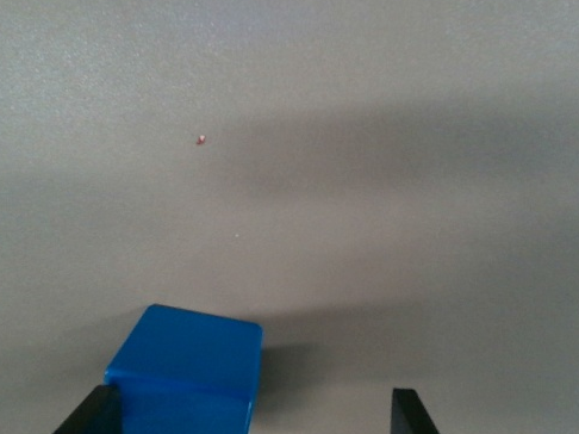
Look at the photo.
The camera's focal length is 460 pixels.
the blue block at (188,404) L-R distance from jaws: 23 millimetres to the left.
